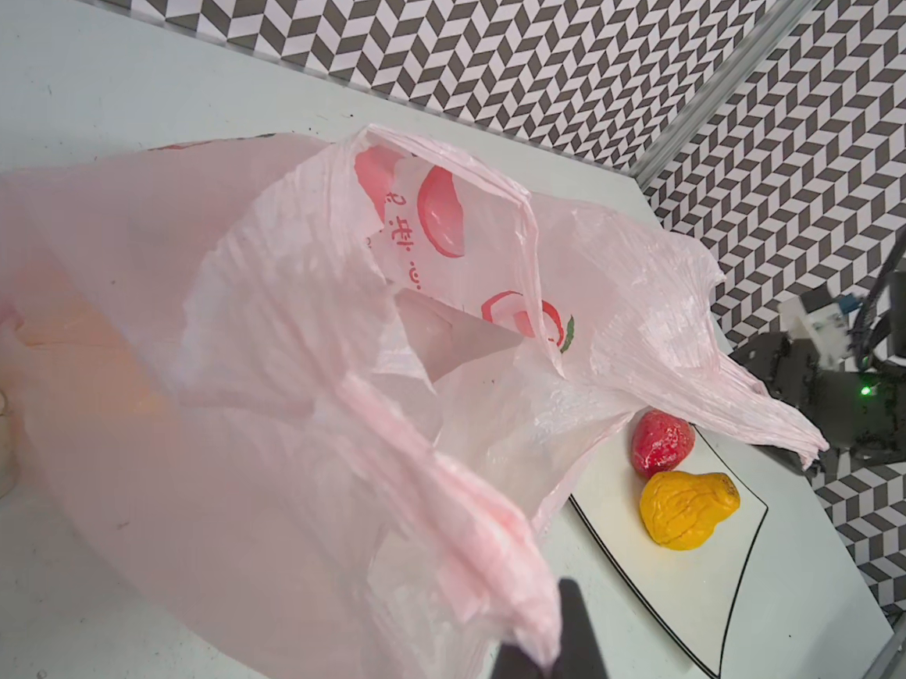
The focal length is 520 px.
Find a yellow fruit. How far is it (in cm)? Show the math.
Position in the image: (687, 502)
Edge pixels: (640, 508), (732, 513)
Size in pixels = √((732 - 640)² + (513 - 508)²) = 92 px
True size ≈ 7.6 cm
Distance from the camera = focal length · true size / size in pixels = 520 · 7.6 / 92 = 43.0 cm
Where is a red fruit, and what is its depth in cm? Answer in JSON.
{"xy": [661, 436], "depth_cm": 50.4}
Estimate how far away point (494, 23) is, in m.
0.614
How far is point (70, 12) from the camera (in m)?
0.411
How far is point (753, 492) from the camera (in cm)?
60.2
